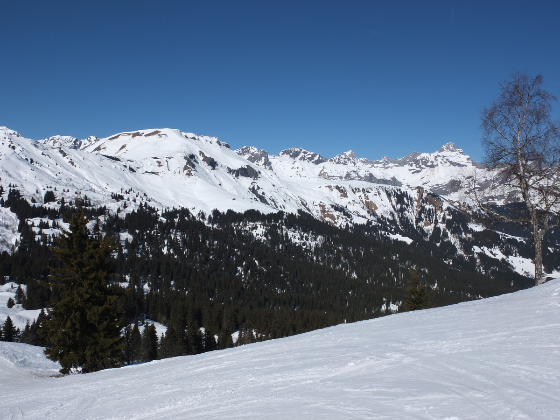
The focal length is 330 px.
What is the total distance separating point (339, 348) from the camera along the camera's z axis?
31.3 ft

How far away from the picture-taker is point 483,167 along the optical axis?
53.7ft

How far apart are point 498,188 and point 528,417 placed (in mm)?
14018

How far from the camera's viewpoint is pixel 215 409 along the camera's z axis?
608 centimetres

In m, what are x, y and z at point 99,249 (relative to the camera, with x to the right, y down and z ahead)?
(-11.64, 2.54, 21.33)

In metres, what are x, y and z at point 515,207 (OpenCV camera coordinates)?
(11.55, -0.13, 16.25)

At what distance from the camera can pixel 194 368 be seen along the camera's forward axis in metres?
10.5

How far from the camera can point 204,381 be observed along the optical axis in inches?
327

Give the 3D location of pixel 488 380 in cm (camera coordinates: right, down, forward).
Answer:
(348, 284, 552)

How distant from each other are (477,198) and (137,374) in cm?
1666

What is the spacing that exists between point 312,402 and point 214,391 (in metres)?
2.67

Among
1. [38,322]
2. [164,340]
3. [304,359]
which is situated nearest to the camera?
[304,359]

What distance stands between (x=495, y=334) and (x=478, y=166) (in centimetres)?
1268

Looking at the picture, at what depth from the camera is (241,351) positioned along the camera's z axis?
1229 cm

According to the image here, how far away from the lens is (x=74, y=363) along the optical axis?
20.1m

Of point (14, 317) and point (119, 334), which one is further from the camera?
point (14, 317)

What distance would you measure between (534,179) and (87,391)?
1947cm

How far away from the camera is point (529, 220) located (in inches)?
624

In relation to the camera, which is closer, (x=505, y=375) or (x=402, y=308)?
(x=505, y=375)

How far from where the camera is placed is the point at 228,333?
68750mm

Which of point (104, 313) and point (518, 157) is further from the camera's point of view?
point (104, 313)

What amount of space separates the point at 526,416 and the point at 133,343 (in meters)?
56.8

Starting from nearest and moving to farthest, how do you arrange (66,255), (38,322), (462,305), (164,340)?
1. (462,305)
2. (66,255)
3. (38,322)
4. (164,340)
